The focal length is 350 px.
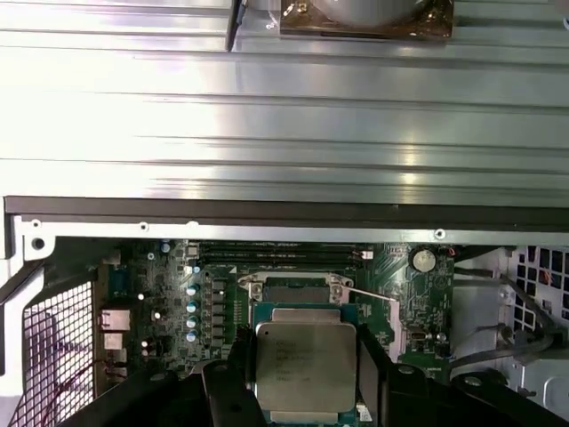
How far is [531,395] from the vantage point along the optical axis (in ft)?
0.796

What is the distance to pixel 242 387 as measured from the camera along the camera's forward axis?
0.096 meters

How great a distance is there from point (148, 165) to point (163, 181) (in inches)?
0.50

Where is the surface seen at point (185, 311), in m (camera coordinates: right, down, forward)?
(-0.087, 0.082, 0.315)

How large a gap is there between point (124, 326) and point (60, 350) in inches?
2.33

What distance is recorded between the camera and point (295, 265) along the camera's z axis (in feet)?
1.022

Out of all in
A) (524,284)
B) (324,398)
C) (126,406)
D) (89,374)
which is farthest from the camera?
(524,284)

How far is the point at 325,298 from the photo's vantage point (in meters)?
0.314

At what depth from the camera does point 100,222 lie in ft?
0.532

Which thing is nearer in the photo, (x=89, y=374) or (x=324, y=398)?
(x=324, y=398)

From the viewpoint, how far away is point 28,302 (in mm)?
178

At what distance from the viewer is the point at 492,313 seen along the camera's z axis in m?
0.335

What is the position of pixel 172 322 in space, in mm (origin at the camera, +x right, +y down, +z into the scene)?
(-100, 92, 316)

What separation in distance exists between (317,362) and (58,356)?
0.601 ft

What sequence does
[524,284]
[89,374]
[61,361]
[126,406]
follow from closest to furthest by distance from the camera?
[126,406], [61,361], [89,374], [524,284]

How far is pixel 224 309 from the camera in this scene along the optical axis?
314 millimetres

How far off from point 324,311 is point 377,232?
44mm

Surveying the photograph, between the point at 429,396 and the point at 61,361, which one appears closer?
the point at 429,396

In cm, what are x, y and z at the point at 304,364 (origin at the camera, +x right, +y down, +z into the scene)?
(0.9, 6.1, 14.8)

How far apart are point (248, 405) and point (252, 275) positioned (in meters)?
0.227

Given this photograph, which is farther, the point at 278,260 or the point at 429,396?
the point at 278,260

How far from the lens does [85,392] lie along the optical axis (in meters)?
0.269
